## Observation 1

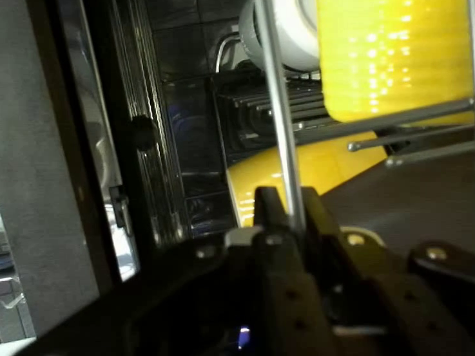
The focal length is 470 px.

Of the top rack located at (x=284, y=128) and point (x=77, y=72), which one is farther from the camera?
point (x=77, y=72)
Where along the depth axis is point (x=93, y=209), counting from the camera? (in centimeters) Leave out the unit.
25.2
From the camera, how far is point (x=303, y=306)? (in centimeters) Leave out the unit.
9.4
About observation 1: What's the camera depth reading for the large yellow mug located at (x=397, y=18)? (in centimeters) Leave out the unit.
18.0
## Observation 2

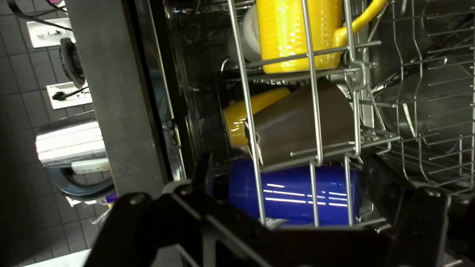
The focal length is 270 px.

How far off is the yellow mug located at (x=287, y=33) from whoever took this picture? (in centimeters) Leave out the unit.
25.9
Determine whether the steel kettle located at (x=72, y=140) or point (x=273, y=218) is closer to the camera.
point (x=273, y=218)
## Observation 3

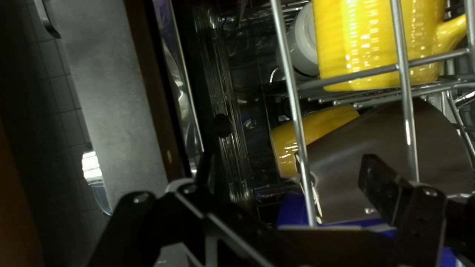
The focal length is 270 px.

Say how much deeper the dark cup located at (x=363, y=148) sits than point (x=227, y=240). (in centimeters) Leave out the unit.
10.7
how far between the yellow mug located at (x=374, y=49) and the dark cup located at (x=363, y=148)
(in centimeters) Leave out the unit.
6.7
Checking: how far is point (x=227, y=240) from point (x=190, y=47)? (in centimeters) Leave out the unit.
16.6
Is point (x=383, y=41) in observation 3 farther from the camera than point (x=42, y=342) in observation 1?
yes
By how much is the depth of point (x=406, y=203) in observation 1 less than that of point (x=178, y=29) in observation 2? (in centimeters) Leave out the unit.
46.9
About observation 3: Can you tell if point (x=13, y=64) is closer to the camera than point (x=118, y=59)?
no
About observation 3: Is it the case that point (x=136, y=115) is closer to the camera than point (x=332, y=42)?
yes
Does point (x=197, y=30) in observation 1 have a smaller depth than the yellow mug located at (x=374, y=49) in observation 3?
no
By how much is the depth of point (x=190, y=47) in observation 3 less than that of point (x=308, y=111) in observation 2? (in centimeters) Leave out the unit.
5.3
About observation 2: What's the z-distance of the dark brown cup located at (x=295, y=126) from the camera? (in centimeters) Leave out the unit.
26.4
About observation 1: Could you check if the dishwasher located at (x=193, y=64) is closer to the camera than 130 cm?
yes
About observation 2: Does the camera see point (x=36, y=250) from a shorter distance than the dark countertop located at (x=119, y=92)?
no
